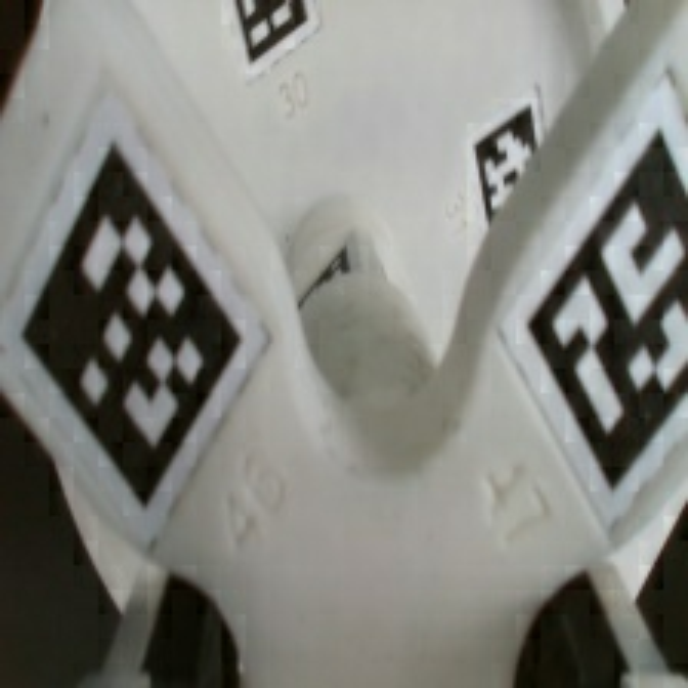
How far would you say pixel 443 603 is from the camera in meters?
0.06

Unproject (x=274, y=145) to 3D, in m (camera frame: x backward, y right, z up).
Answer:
(-0.160, -0.024, 0.036)

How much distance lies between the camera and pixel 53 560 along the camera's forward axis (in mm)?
187

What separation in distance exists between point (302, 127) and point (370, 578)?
4.48 inches

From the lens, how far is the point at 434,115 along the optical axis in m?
0.16

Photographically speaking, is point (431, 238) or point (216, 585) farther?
point (431, 238)

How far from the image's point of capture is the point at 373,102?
0.16 meters

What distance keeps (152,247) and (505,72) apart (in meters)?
0.14

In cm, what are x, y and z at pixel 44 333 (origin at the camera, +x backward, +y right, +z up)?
(-5.2, -3.2, 0.0)

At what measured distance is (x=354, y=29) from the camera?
15.5 centimetres

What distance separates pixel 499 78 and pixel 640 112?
0.12 m

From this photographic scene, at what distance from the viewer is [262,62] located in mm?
155

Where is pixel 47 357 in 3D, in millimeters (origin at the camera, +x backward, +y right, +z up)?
(-52, -32, -1)

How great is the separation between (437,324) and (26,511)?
6.24 inches

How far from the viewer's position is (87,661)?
197 mm

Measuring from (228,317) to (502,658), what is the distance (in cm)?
4.5

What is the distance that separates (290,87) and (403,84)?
1.46 inches

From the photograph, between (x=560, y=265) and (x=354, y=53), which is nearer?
(x=560, y=265)

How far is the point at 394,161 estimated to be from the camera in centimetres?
16.4

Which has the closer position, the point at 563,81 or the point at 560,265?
the point at 560,265

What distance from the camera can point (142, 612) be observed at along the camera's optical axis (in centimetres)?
6.1
